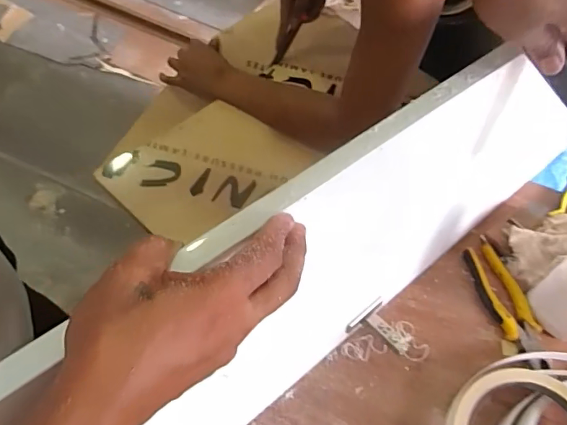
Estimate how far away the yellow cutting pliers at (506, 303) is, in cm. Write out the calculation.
Opposite edges: (481, 238), (535, 351)
Physical span across the line of sight ≈ 18.2 cm
Apparent span = √((535 - 481)² + (351 - 238)²) = 125 px
Focal length ≈ 480 px
Distance from the camera = focal length × physical span / apparent span = 480 × 18.2 / 125 = 69.9 cm
